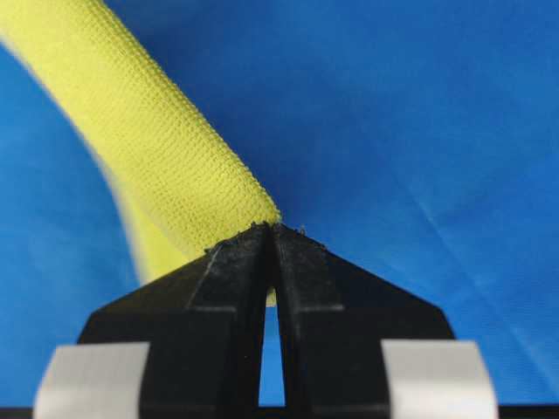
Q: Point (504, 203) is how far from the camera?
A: Roughly 11.7 inches.
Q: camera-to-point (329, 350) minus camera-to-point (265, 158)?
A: Roughly -8.7 inches.
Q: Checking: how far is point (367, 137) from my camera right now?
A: Roughly 11.9 inches.
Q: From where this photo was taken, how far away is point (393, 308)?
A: Roughly 3.5 inches.
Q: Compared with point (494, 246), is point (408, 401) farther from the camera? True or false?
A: False.
